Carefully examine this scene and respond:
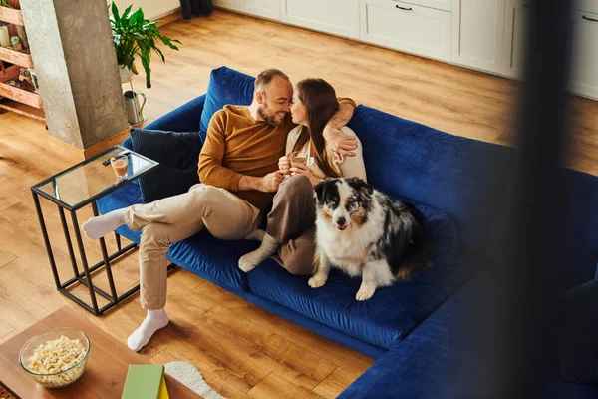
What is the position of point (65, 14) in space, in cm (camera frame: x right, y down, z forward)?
(-128, -102, 395)

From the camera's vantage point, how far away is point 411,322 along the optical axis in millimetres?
2412

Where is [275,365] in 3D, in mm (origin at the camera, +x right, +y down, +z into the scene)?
(-91, 643, 2787)

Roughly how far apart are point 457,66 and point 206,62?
6.25 feet

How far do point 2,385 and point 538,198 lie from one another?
255 cm

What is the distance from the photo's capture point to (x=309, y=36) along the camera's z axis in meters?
5.93

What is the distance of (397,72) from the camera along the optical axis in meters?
5.22

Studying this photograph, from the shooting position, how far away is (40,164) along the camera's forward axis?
4309 mm

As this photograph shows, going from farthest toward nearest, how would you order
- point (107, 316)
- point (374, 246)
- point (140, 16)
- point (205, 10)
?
point (205, 10)
point (140, 16)
point (107, 316)
point (374, 246)

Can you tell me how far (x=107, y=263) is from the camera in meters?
2.95

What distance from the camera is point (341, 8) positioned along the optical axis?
5684mm

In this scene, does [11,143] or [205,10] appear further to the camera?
[205,10]

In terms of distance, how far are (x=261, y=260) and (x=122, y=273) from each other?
899 millimetres

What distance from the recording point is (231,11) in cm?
651

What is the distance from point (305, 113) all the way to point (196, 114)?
2.84 feet

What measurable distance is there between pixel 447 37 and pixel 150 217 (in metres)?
3.11

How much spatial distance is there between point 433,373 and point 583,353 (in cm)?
44

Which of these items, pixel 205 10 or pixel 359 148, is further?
pixel 205 10

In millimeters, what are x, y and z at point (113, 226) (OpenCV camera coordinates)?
(-725, 107, 2805)

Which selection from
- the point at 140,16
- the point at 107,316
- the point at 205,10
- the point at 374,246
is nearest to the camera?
the point at 374,246

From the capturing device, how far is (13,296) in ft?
10.6

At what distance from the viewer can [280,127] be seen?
2975mm

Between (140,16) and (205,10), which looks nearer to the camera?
(140,16)
